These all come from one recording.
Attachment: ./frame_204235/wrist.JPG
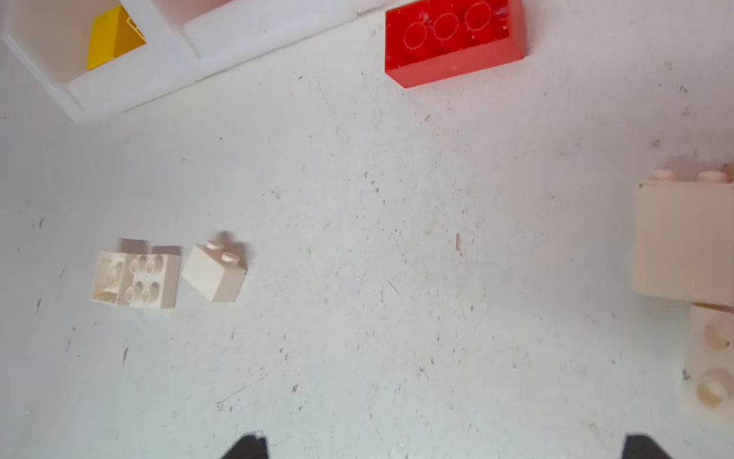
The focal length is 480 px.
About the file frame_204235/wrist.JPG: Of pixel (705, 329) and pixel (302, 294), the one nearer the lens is pixel (705, 329).
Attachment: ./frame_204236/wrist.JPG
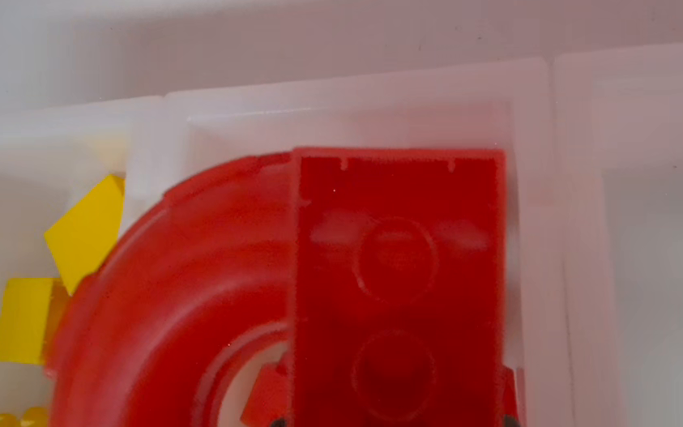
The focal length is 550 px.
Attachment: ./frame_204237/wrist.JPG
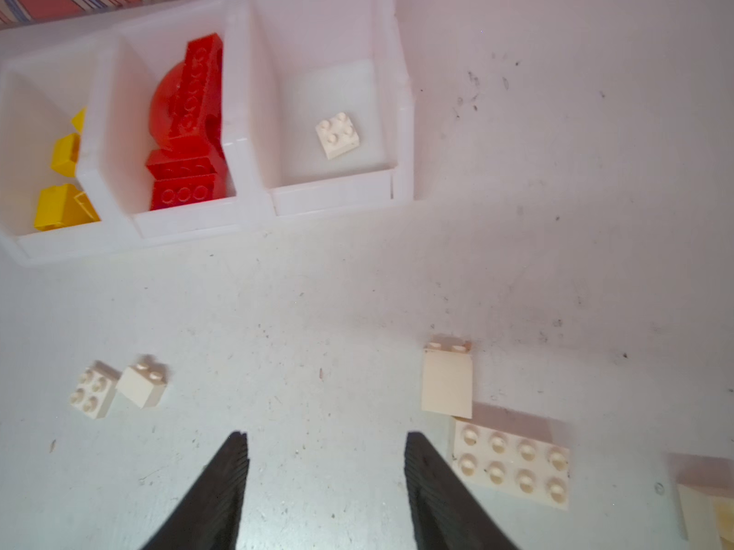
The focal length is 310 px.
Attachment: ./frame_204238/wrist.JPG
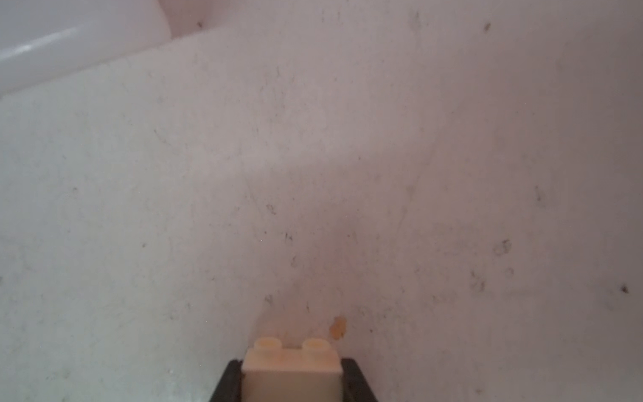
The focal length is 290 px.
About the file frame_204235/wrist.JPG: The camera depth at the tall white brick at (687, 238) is 6 inches.
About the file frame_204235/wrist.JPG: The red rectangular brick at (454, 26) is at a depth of 8 inches.
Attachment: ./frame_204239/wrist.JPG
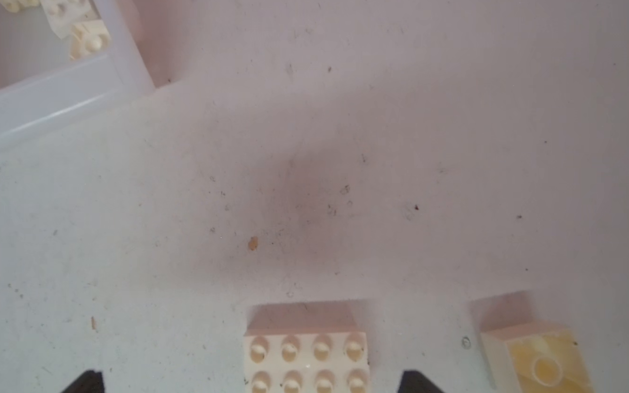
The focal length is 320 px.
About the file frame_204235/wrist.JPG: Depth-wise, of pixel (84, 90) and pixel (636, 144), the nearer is pixel (636, 144).
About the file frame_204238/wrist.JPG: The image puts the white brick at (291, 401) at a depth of 3 inches.
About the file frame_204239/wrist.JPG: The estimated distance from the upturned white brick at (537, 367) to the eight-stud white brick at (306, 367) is 4 inches.
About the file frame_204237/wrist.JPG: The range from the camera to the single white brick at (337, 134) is 11 inches.
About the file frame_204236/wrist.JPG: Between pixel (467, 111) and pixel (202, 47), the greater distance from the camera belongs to pixel (202, 47).
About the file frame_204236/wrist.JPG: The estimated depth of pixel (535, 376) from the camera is 5 inches.
